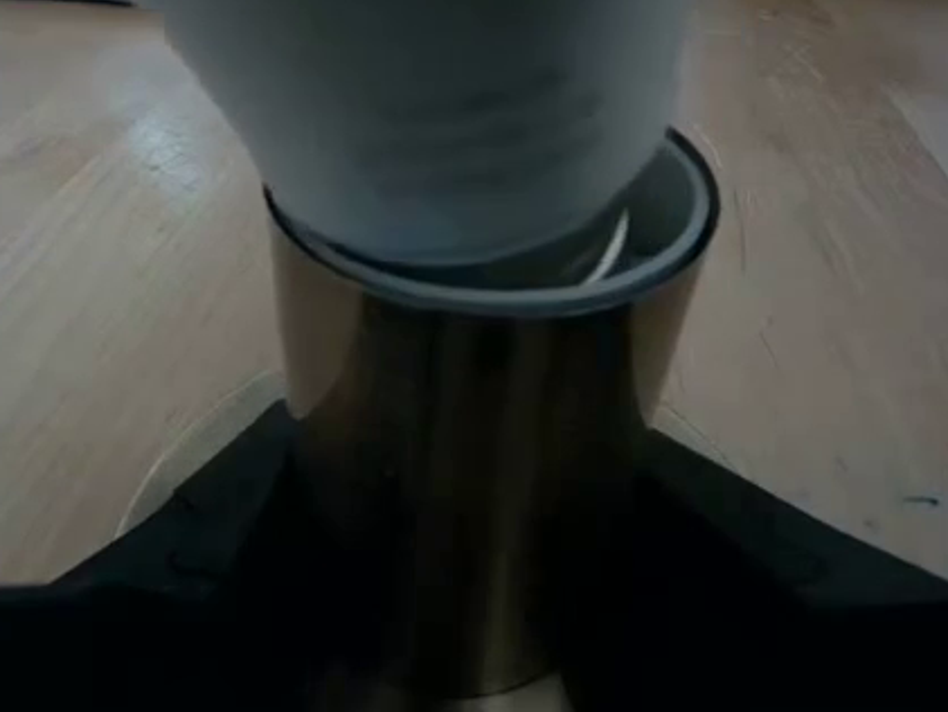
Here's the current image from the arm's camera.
how far to the shiny silvery-grey socket at (474, 474) from the fingertips
4.1 centimeters away.
